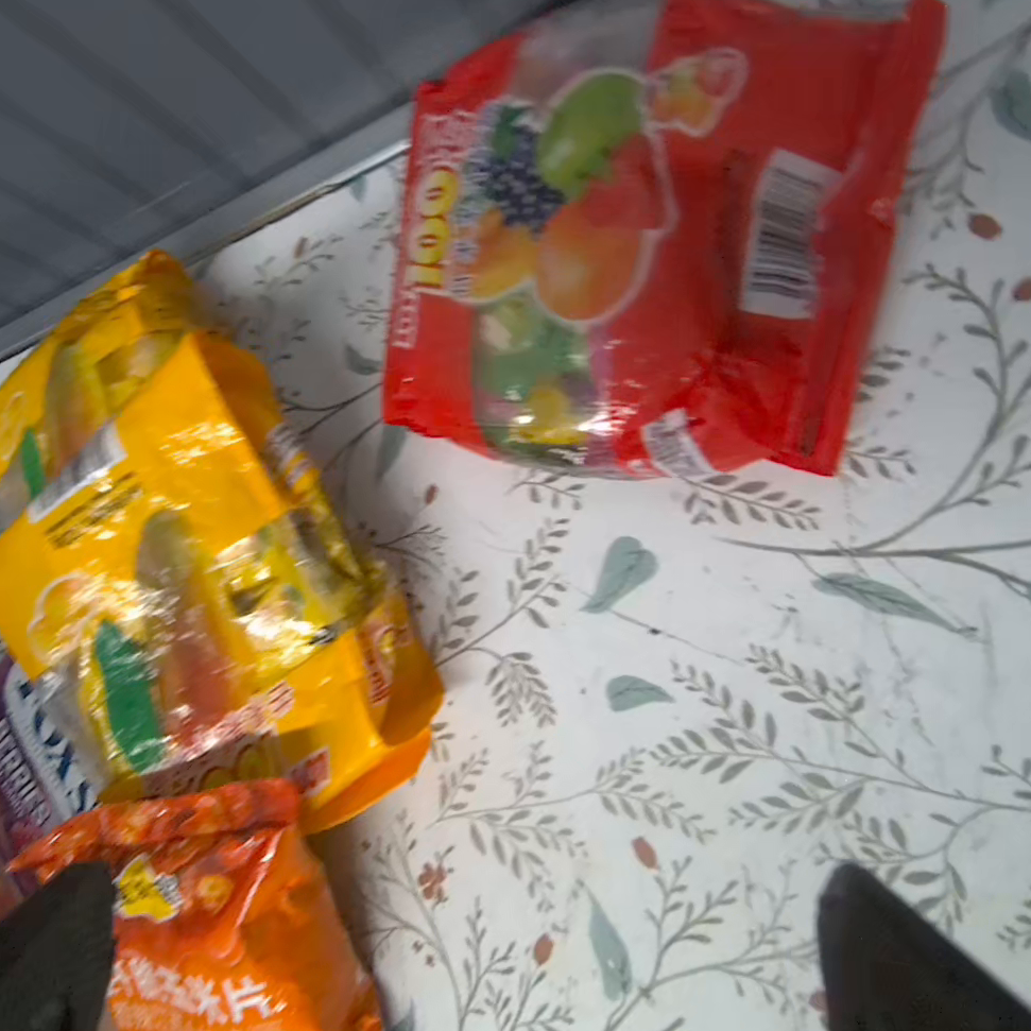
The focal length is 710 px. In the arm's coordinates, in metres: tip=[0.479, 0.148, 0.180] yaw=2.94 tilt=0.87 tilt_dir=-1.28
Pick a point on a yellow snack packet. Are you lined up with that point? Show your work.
Yellow snack packet: pixel (173, 587)
Going straight down, the gripper lands at: (705, 785)
Offset right in the picture: about -0.173 m
Offset up in the picture: about 0.065 m
Picture right, in the arm's axes = (cos(yaw), sin(yaw)) = (cos(2.94), sin(2.94)) = (-0.980, 0.200)
Picture up, in the arm's axes = (-sin(yaw), cos(yaw)) = (-0.200, -0.980)
Move = offset right * picture right + offset up * picture up = -0.173 * (-0.980, 0.200) + 0.065 * (-0.200, -0.980) = (0.157, -0.098) m
Goal = tip + move = (0.479, 0.148) + (0.157, -0.098) = (0.636, 0.050) m
Distance to move = sqrt(0.157^2 + (-0.098)^2) = 0.185 m
Lined up (within 0.02 m)? 0.185 >= 0.02, so no
